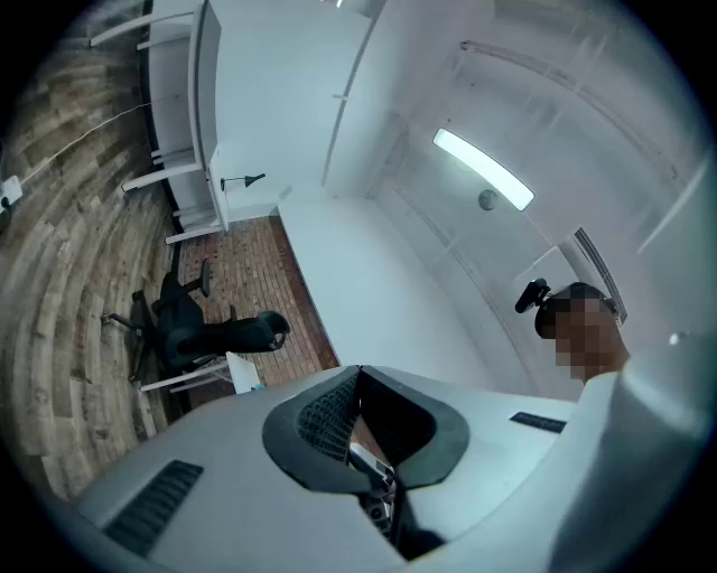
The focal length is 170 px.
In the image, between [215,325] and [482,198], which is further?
[482,198]

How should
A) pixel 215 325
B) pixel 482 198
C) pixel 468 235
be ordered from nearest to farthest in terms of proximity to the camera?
pixel 215 325, pixel 482 198, pixel 468 235

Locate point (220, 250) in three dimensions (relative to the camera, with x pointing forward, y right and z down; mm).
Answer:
(1510, -1473, -367)

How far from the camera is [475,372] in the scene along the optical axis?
1567 millimetres

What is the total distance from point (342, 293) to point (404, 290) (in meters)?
0.728

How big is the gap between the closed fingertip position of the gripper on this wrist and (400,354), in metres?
1.511

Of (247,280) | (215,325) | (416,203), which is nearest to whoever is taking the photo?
(215,325)

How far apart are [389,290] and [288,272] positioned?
107.2 centimetres

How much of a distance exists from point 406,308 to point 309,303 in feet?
3.228

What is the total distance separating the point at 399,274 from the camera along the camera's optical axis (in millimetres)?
1953

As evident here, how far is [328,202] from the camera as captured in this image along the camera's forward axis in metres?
2.292

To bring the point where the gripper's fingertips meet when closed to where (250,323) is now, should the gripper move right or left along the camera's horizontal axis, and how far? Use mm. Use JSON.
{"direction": "left", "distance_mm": 510}

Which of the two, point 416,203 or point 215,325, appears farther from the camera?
point 416,203

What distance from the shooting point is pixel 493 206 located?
113.4 centimetres

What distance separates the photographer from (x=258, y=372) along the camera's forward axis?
1112 mm

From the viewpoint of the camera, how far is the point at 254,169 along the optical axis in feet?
5.027

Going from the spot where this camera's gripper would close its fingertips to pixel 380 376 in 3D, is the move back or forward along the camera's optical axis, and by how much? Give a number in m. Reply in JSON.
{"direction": "back", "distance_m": 0.022}

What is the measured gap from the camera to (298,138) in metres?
1.471

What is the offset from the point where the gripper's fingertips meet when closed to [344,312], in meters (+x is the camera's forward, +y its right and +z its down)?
(1.386, -0.120, 0.206)

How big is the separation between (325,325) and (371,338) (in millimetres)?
421

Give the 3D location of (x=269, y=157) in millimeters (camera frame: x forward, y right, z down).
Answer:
(1499, -978, -1423)

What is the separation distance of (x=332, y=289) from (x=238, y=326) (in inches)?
37.58

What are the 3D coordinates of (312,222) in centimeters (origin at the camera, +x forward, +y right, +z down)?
(196.4, -55.1, -76.2)

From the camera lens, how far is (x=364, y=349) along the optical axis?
1.379 metres

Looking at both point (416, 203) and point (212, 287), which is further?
point (416, 203)

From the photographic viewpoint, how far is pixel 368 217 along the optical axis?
2.364 m

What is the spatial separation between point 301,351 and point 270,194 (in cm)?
195.5
